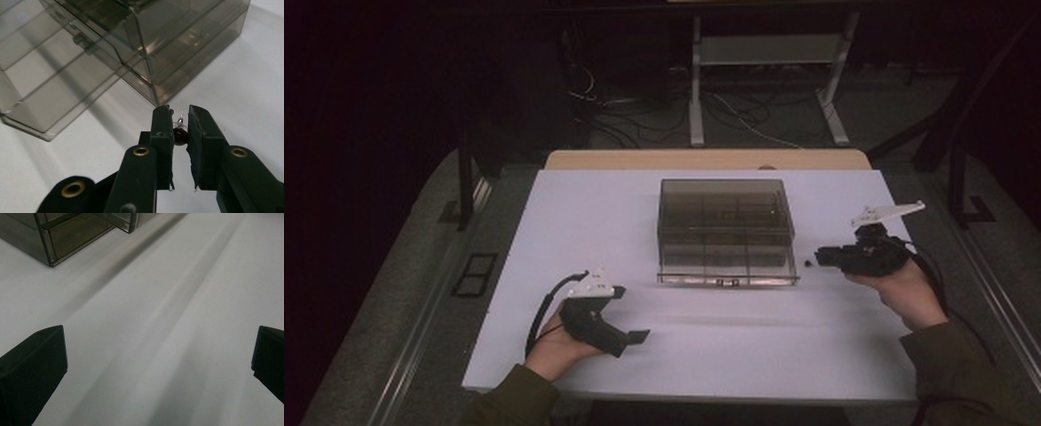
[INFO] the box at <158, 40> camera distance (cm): 12.5
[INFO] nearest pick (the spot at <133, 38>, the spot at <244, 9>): spot at <133, 38>
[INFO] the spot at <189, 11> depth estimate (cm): 12.7
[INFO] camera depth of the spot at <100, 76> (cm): 12.0
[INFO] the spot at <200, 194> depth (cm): 14.7
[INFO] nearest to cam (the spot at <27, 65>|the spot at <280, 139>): spot at <280, 139>
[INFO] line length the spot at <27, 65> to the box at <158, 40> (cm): 20.9
